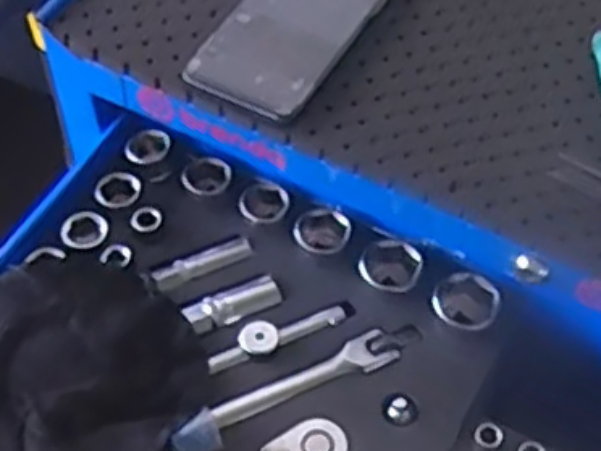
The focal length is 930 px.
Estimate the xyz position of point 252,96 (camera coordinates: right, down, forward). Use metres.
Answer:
(-0.027, -0.074, 0.558)

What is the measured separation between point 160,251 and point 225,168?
2.86 inches

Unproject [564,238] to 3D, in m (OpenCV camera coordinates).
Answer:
(0.144, 0.007, 0.508)

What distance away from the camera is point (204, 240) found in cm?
59.7

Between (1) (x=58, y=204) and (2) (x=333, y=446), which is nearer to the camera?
(2) (x=333, y=446)

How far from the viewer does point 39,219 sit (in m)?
0.586

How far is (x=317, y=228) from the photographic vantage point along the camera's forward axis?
0.598 m

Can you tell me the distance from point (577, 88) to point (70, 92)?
31.8 cm

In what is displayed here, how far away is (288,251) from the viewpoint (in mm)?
594

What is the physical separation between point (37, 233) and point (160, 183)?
0.279 feet

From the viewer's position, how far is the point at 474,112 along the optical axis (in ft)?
1.840

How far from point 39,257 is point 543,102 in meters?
0.315

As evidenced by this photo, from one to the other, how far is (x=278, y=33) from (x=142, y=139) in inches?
4.67

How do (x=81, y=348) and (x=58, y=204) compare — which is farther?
(x=58, y=204)

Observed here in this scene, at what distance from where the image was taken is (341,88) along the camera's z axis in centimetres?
57.0

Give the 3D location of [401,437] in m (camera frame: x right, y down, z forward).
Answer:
(0.058, 0.120, 0.520)

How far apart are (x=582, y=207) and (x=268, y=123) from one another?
184mm

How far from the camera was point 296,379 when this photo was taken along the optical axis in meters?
0.539

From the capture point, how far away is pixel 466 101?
0.566m

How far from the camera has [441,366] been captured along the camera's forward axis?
1.796 feet
